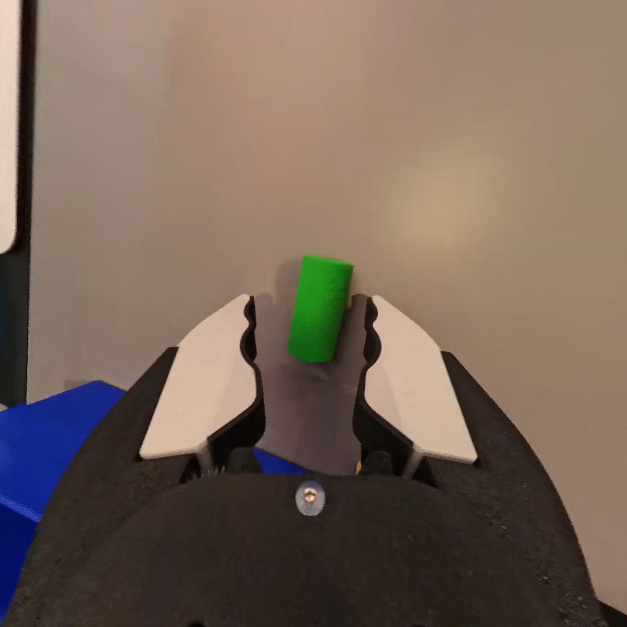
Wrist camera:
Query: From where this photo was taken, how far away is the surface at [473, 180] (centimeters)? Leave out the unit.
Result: 14.6
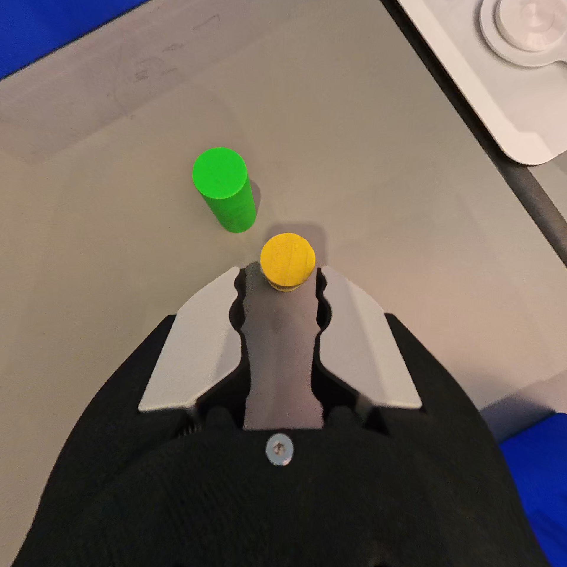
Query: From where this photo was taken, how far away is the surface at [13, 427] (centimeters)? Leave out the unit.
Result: 17.4
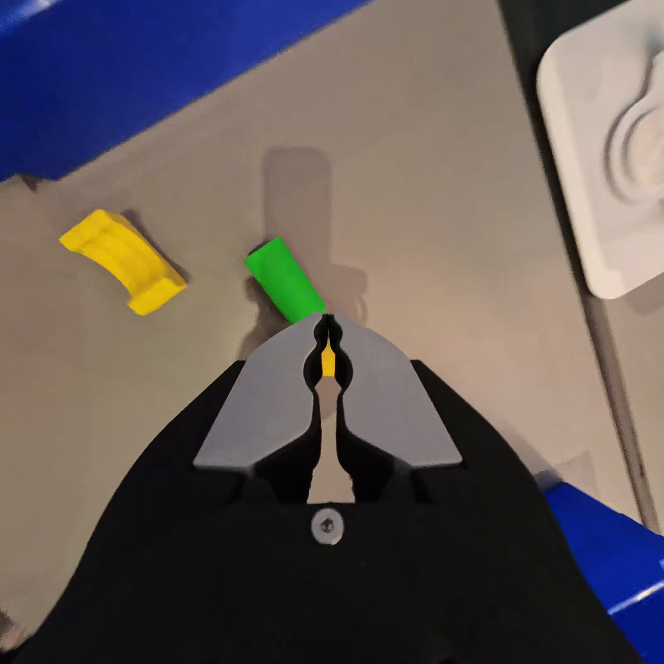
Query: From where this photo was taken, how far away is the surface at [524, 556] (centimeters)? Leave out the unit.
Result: 4.9
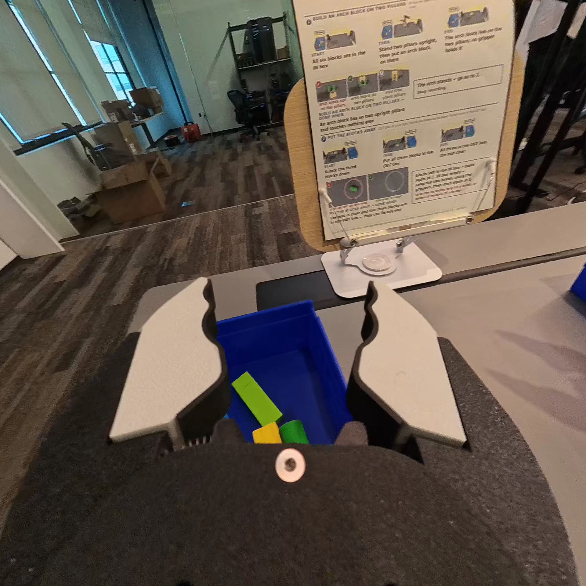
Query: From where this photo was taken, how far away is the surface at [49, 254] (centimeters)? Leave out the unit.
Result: 254.0
